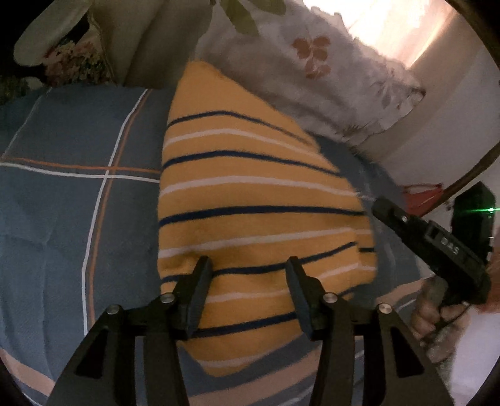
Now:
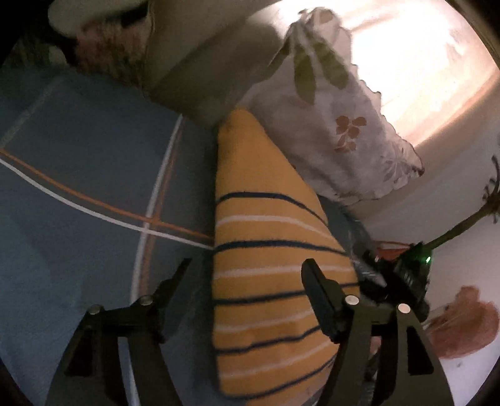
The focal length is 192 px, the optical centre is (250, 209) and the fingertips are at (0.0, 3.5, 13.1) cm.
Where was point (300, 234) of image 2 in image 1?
[251, 144]
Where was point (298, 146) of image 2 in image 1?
[267, 83]
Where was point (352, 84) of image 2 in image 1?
[292, 6]
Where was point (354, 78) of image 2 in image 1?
[292, 1]
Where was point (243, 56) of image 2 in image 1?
[186, 22]
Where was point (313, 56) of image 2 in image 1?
out of view
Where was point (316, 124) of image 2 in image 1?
[273, 55]
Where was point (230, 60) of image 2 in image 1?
[176, 30]
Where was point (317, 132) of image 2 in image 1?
[279, 63]
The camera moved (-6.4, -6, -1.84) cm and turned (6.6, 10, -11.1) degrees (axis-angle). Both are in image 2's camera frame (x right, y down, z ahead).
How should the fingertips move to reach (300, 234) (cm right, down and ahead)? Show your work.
Same point in image 1: (251, 144)
Lens distortion: small
Corrected for the turn = (251, 144) rotated by (-6.6, -10, 11.1) degrees = (228, 165)
Parallax in x = 228 − 300 = -72 px
Pixels from centre = 228 − 250 = -22 px
Depth = (focal length × move right − pixels from centre × move ahead) ÷ parallax = (192 × (-6.4) − (-22) × (-1.84)) ÷ (-72) = (-1228.8 − 40.48) ÷ (-72) = -1269.28 ÷ (-72) = 17.6 cm
Right of the camera ≈ 4.7 cm
Down from the camera ≈ 2.4 cm
Offset = (right, down, depth) − fingertips = (4.7, 2.4, 17.6) − (0.0, 3.5, 13.1) = (4.7, -1.1, 4.5) cm
Between the fingers? no
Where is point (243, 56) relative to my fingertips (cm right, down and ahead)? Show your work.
Same point in image 1: (186, 22)
Lens distortion: too large to triangulate
Estimated depth ≈ 19.7 cm
Right of the camera ≈ -0.9 cm
Down from the camera ≈ -20.6 cm
Offset = (right, down, depth) − fingertips = (-0.9, -20.6, 19.7) − (0.0, 3.5, 13.1) = (-0.9, -24.1, 6.6) cm
Between the fingers? no
